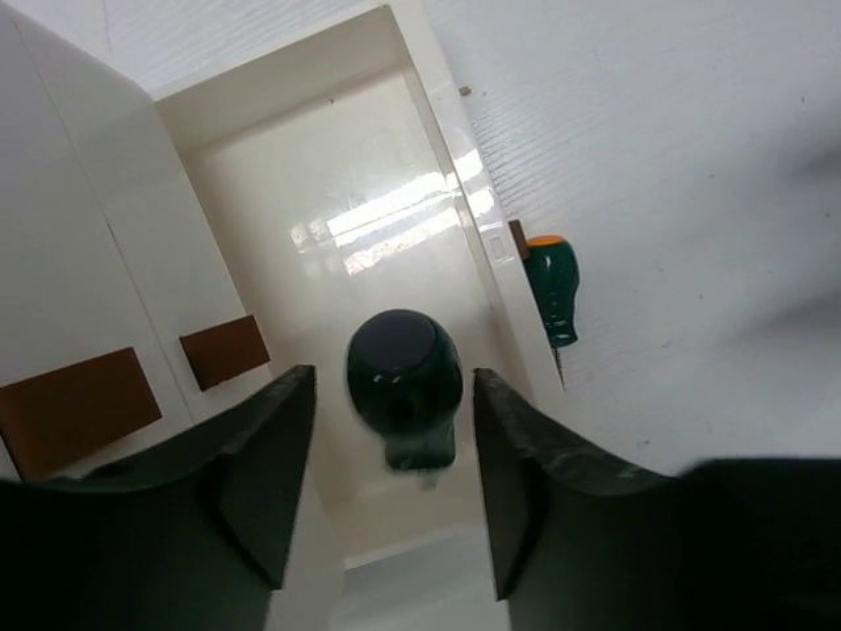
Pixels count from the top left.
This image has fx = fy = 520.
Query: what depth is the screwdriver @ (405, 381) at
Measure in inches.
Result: The camera is 6.1 in from the screwdriver @ (405, 381).
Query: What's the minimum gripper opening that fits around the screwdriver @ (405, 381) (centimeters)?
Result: It measures about 3.6 cm.
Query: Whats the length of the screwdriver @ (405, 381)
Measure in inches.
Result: 2.1 in end to end.
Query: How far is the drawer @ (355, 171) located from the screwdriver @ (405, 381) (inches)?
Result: Straight line: 7.1 in.
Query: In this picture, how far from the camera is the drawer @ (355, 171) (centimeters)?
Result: The camera is 29.9 cm from the drawer @ (355, 171).
